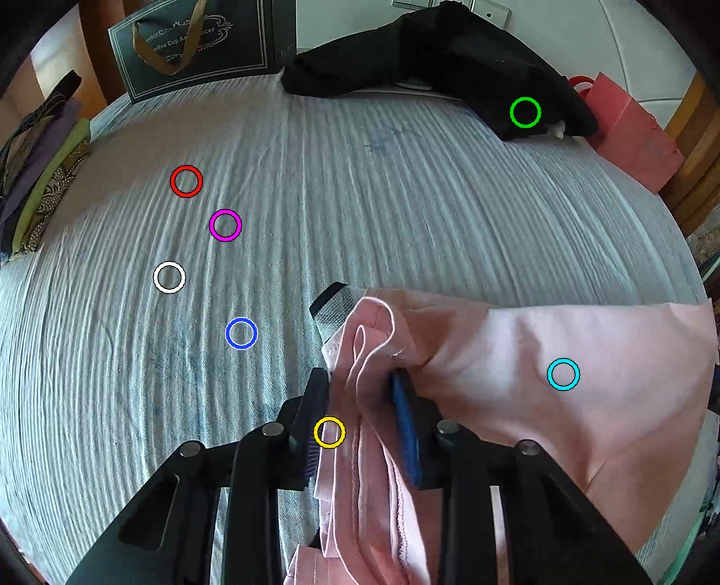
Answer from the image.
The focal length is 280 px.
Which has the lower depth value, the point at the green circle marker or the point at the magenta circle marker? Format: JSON {"value": "point at the magenta circle marker"}
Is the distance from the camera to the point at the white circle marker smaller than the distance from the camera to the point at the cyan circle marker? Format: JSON {"value": false}
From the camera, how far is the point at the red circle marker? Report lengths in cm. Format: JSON {"value_cm": 17.6}
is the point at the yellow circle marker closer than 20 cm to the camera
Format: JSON {"value": true}
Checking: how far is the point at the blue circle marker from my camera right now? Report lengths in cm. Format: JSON {"value_cm": 13.5}
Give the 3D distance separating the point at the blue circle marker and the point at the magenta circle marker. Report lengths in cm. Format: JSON {"value_cm": 7.5}
